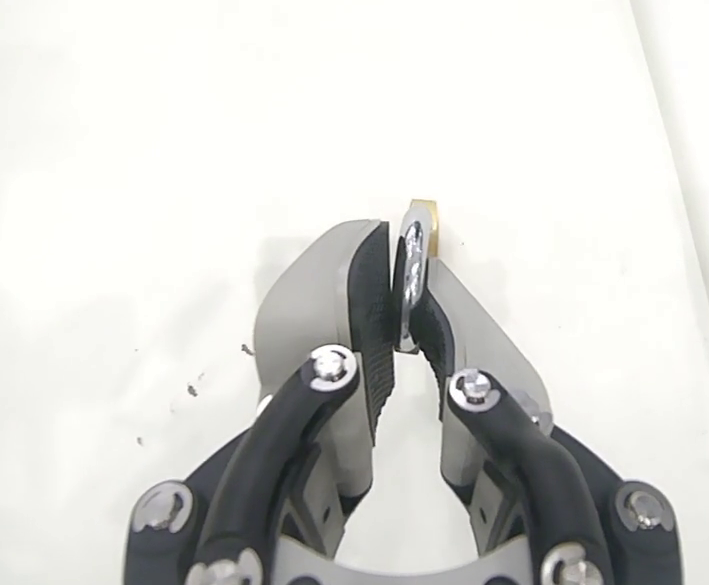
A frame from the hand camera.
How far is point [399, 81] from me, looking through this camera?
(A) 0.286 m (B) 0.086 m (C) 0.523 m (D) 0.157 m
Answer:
D
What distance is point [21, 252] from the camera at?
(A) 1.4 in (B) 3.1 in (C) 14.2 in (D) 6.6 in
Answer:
D
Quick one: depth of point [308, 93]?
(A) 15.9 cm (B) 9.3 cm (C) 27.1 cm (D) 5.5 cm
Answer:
A
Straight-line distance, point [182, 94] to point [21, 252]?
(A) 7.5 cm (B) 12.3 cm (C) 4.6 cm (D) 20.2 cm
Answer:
A
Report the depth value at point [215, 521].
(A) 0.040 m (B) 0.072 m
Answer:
B
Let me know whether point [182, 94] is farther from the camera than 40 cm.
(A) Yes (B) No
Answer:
B
